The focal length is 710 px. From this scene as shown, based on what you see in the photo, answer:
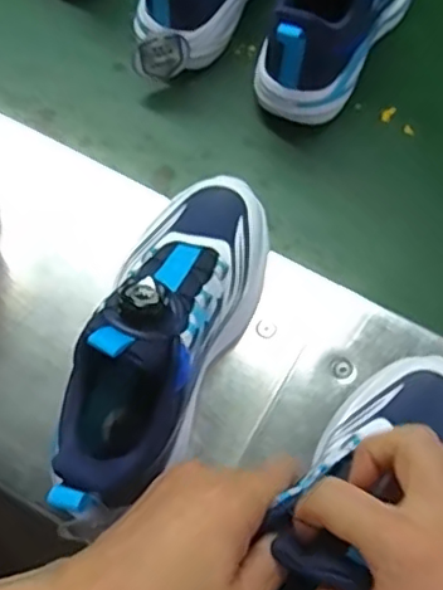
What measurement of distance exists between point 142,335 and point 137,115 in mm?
294

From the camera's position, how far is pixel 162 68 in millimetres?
605

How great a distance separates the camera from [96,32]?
0.646 m

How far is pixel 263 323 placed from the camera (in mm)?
500

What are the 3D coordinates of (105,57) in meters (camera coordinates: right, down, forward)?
(-0.103, -0.211, 0.636)

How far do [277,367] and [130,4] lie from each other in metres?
0.363

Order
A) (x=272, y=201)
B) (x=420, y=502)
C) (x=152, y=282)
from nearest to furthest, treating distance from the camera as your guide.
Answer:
(x=420, y=502)
(x=152, y=282)
(x=272, y=201)

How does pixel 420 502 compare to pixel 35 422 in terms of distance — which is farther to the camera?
pixel 35 422

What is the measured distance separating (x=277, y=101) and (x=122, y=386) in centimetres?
27.3

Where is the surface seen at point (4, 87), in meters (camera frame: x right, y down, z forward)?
(-0.195, -0.186, 0.644)

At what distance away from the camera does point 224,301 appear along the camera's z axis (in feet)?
1.440

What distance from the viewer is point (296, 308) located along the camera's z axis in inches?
19.84

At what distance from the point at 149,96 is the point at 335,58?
167 mm

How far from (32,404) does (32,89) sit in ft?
1.000

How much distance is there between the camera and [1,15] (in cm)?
66.4

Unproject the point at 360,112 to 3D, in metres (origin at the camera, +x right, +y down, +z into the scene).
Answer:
(0.118, -0.154, 0.607)

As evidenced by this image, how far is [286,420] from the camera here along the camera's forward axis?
1.548ft

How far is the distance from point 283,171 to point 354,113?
8.0 centimetres

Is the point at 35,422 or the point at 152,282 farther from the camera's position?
the point at 35,422

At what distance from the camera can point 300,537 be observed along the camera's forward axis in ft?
1.110

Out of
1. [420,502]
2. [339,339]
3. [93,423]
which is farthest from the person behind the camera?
[339,339]

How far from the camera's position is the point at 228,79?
0.625m

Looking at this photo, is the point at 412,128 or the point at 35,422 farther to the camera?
the point at 412,128
